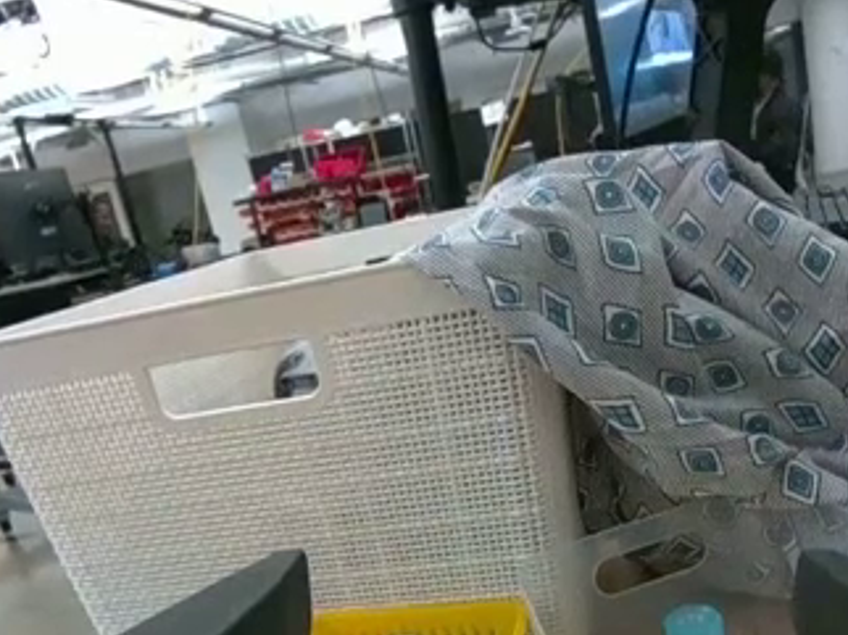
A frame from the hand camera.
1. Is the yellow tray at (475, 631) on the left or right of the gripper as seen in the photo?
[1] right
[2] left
[2]
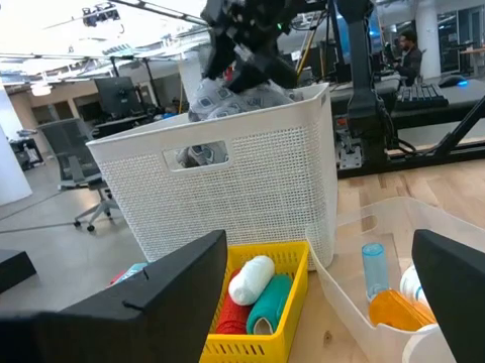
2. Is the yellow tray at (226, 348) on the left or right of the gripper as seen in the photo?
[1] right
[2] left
[2]
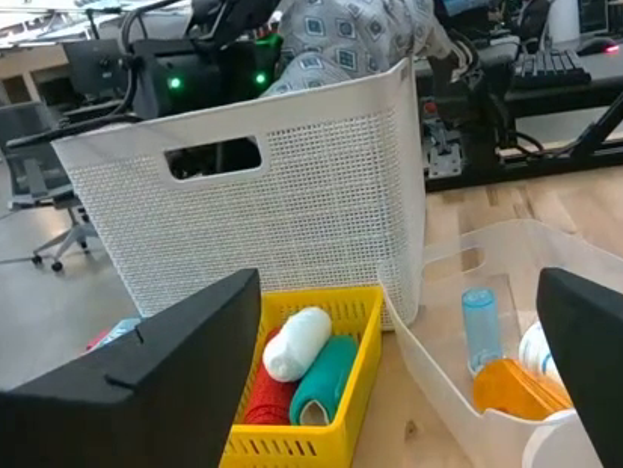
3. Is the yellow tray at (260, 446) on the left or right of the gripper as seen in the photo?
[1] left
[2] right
[1]
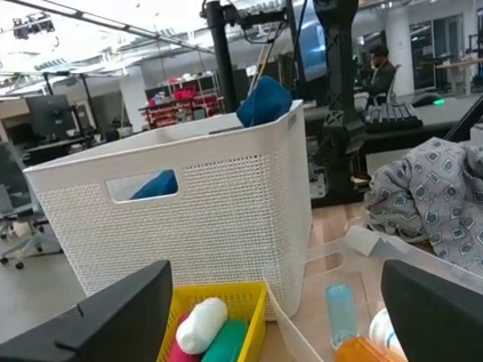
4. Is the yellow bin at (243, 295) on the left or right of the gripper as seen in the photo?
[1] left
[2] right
[1]
